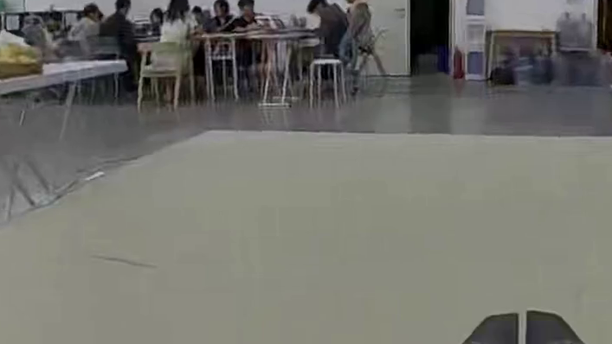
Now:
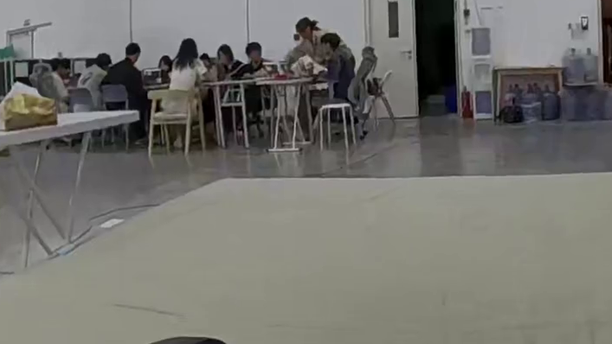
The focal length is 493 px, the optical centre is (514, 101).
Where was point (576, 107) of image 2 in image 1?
[568, 72]
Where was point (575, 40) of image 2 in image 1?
[570, 5]
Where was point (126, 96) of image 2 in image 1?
[117, 48]
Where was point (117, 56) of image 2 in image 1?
[108, 9]
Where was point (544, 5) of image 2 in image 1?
out of view
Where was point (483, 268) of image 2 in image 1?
[468, 229]
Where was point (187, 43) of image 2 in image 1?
out of view
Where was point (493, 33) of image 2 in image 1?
out of view
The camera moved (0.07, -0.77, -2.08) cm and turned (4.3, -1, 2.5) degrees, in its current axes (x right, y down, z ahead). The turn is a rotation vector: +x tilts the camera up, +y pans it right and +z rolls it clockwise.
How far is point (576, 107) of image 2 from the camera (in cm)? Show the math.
In image 1: (568, 72)
Lens distortion: small
Corrected for the turn = (568, 72) rotated by (-4.3, 1, -2.5) degrees = (576, 106)
Shift in y = 106 - 107 = -1 px, too small to triangulate
Depth ≈ 669.4 cm
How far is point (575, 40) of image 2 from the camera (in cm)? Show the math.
In image 1: (570, 5)
Lens distortion: small
Corrected for the turn = (570, 5) rotated by (-4.3, 1, -2.5) degrees = (575, 40)
Shift in x = 575 - 575 = 0 px, too small to triangulate
Depth ≈ 738.2 cm
